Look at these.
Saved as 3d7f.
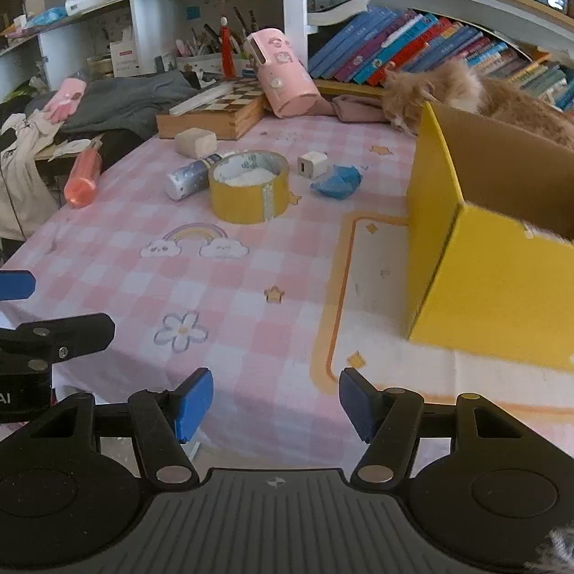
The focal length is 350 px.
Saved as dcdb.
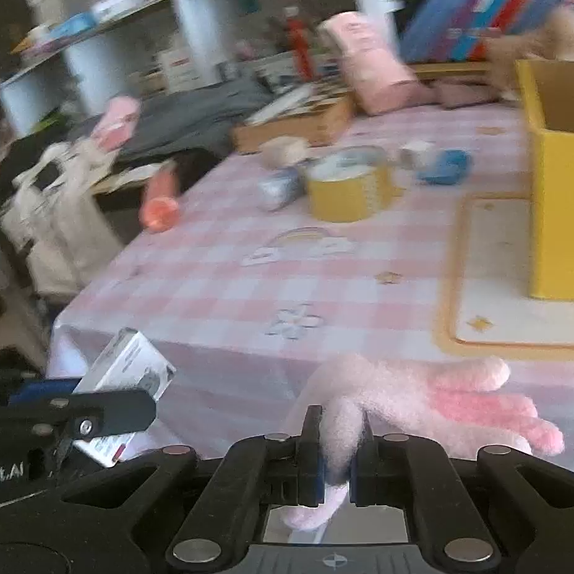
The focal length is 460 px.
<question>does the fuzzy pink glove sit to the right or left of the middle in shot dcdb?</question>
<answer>right</answer>
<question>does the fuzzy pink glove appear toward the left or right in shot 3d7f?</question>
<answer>left</answer>
